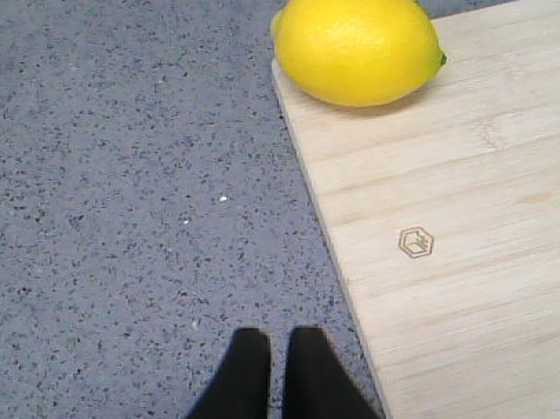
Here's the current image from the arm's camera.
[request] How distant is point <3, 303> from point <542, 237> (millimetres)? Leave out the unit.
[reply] 269
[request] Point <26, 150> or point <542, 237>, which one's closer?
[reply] point <542, 237>
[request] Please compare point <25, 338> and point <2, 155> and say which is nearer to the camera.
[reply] point <25, 338>
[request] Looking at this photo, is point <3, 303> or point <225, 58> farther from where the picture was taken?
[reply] point <225, 58>
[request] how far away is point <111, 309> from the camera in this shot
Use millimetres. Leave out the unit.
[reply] 343
